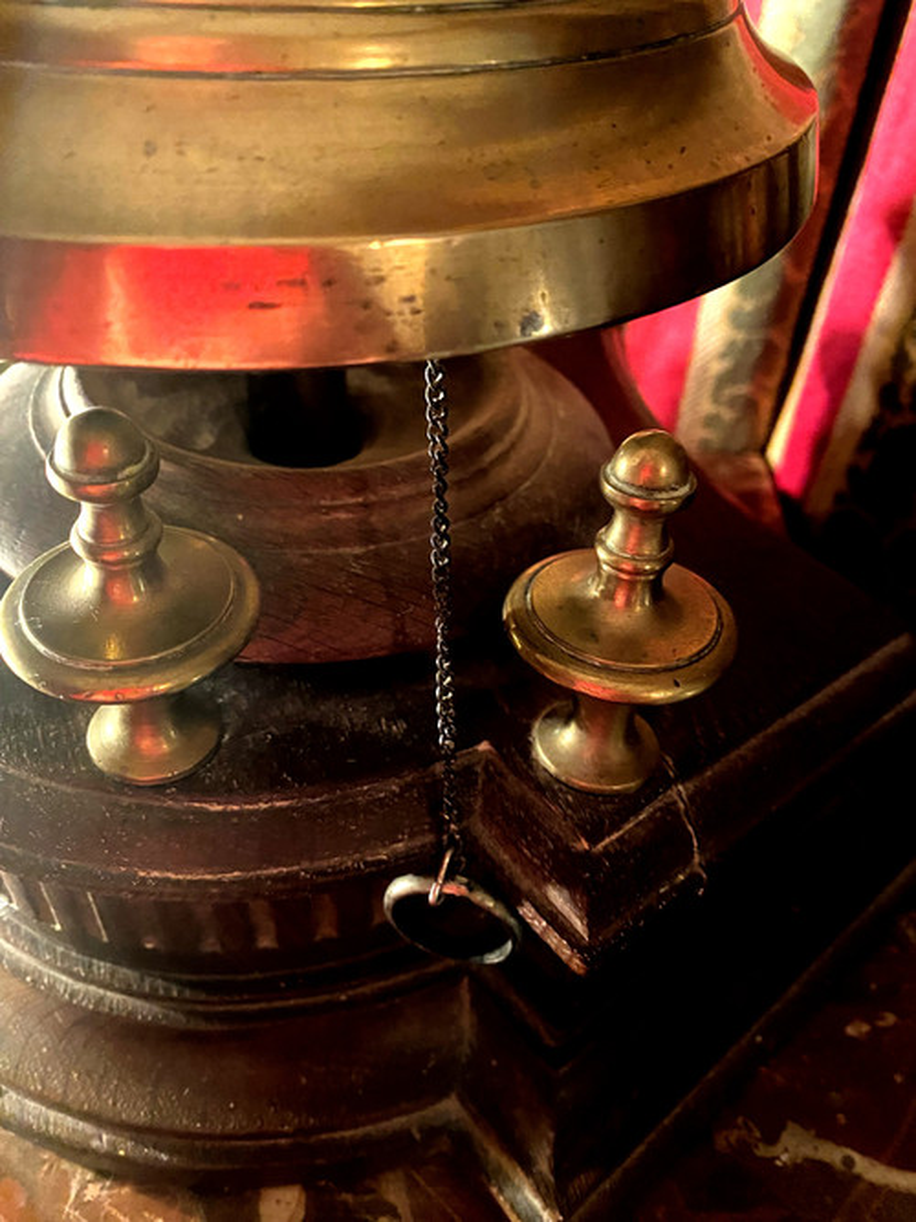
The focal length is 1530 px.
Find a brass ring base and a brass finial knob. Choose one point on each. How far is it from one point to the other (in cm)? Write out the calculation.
Brass ring base: pixel (152, 739), depth ≈ 30.6 cm
Brass finial knob: pixel (621, 627), depth ≈ 28.4 cm
Offset across the image ≈ 9.4 cm
Depth offset = 30.6 − 28.4 = 2.2 cm
Straight-line distance = √(offset across the image² + depth offset²) = √(9.4² + 2.2²) = 9.7 cm
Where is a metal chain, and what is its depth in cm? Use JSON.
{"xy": [444, 614], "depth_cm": 27.9}
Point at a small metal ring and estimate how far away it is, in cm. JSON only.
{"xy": [438, 913], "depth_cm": 32.7}
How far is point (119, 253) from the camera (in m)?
0.218
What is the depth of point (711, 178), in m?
0.243
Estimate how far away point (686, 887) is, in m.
0.308
